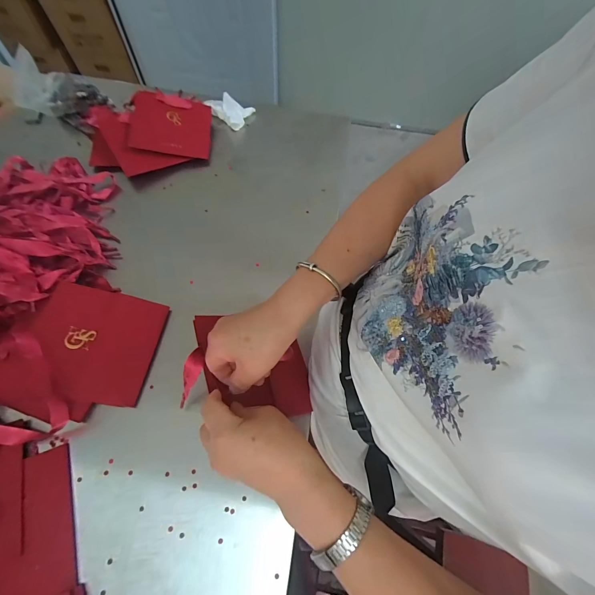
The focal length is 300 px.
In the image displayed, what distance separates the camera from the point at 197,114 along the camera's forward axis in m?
0.610

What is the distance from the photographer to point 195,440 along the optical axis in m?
0.371

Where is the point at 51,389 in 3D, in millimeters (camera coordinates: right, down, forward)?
(-294, 110, 355)

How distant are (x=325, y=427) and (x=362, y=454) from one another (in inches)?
1.99

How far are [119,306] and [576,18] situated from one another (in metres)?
0.780

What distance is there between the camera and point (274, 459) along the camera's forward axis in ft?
0.793

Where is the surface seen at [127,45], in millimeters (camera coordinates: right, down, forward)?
(-932, -1384, 1630)

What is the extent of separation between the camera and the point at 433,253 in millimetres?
209

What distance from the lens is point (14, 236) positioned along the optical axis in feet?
1.300

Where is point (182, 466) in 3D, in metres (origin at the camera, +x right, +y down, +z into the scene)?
(-0.137, 0.201, 0.355)

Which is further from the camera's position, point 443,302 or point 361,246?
point 361,246

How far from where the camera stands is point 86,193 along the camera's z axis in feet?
1.675

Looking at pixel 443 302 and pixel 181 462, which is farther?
pixel 181 462

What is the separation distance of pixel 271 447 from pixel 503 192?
24.5cm

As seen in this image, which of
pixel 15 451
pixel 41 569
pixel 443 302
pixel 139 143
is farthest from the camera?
pixel 139 143

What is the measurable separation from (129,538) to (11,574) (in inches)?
4.24

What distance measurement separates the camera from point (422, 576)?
0.686 feet

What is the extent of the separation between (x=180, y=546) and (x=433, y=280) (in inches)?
14.69

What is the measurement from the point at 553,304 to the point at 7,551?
516mm

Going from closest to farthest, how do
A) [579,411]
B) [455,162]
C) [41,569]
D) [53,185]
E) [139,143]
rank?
[579,411] → [455,162] → [41,569] → [53,185] → [139,143]

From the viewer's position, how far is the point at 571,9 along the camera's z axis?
0.425 meters

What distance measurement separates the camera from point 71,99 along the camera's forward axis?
598 mm

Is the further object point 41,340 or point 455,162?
point 41,340
